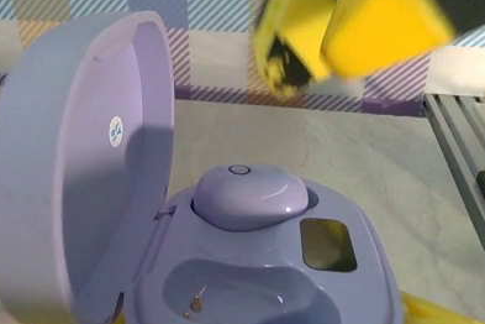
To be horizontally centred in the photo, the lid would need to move right.
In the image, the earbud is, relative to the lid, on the right.
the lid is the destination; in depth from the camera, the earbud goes closer
